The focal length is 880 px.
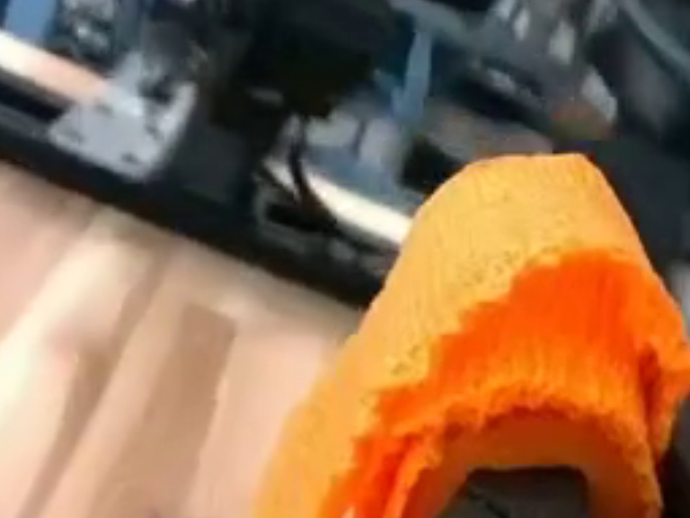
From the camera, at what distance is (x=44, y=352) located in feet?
1.282

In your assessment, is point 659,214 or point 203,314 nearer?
point 659,214

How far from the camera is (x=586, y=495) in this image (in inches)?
2.79

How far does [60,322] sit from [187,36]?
0.600 ft

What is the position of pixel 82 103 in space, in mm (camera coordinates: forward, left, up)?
(571, 155, 94)

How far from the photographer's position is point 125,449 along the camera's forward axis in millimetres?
360

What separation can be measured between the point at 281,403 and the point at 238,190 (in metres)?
0.146

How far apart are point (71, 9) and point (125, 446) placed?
196.9cm

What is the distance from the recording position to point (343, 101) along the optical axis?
19.22 inches

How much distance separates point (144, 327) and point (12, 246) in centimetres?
7.4

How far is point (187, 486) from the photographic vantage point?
35.5cm

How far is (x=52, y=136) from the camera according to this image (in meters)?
0.512

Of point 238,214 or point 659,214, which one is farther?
point 238,214

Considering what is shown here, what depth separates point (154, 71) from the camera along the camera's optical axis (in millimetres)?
619

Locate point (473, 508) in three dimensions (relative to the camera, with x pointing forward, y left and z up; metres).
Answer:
(0.069, -0.010, -0.020)

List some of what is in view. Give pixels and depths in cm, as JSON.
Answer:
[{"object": "orange weave", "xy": [510, 357], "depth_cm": 8.0}]

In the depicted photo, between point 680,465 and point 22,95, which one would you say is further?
point 22,95

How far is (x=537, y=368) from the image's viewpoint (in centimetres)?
7.8
